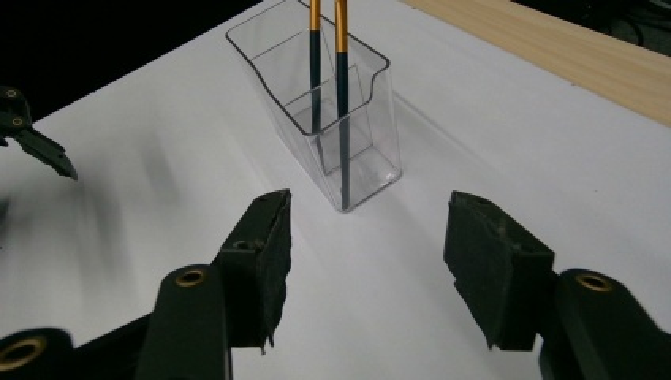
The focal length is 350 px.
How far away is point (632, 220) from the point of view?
0.21m

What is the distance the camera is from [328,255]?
0.812 ft

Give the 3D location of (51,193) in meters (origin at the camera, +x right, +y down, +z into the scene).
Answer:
(-0.302, 0.004, 0.364)

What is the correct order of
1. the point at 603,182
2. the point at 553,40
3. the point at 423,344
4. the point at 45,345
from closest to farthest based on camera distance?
the point at 45,345 → the point at 423,344 → the point at 603,182 → the point at 553,40

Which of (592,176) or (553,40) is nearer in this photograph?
(592,176)

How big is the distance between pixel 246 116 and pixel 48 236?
222 millimetres

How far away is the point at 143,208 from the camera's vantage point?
0.32 meters

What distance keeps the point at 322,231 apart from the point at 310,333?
72mm

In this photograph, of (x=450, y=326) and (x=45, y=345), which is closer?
(x=45, y=345)

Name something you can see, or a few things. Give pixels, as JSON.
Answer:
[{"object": "holder", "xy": [333, 119]}]

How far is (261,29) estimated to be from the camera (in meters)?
0.26

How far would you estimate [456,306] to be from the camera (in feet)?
0.68

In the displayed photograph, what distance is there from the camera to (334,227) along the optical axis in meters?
0.26

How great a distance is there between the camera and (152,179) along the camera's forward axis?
339 mm

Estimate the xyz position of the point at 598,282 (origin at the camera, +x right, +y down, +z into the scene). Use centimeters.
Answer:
(5.1, 1.8, 6.5)

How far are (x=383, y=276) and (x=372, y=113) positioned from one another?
107mm

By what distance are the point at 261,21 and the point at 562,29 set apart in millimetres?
324

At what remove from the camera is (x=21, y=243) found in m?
0.33
